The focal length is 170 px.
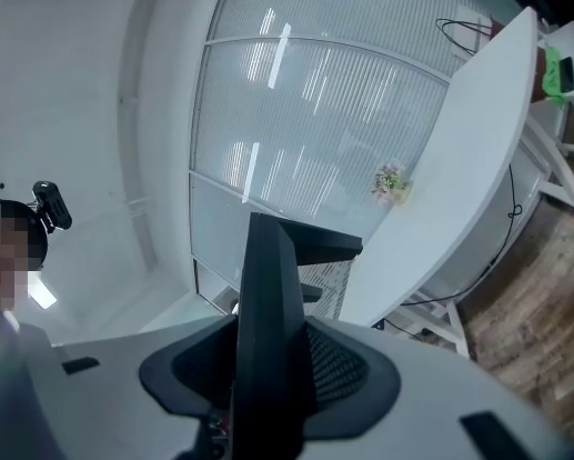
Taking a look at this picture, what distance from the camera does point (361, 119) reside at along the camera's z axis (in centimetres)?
72.9

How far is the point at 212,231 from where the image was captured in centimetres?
148.3

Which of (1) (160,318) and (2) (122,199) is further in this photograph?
(1) (160,318)

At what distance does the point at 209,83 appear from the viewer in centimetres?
92.3

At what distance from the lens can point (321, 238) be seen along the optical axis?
170mm

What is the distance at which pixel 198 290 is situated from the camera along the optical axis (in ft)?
7.402

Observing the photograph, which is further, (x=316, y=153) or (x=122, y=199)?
(x=122, y=199)

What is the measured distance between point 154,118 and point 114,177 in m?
0.824

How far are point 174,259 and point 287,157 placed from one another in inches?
83.26

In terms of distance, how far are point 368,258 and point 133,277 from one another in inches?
126.84

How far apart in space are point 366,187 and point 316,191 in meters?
0.278

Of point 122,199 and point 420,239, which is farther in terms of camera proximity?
point 122,199

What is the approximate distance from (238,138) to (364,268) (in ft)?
3.584

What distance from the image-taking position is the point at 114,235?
5.138ft

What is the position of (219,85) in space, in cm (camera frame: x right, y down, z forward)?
(-44.2, -102.1, 90.7)

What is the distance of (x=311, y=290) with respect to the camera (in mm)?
192

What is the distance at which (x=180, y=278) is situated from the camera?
2.238 meters

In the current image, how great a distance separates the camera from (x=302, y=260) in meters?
0.172

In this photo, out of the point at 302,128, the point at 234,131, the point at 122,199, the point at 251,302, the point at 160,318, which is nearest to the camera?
the point at 251,302

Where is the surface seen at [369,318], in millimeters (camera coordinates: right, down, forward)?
(245, 254, 439)

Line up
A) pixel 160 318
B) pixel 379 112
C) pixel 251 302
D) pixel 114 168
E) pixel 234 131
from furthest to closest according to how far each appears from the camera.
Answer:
pixel 160 318 → pixel 114 168 → pixel 234 131 → pixel 379 112 → pixel 251 302

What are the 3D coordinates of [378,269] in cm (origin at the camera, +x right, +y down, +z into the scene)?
(35.1, 14.8, 60.7)

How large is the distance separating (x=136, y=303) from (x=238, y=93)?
3141mm
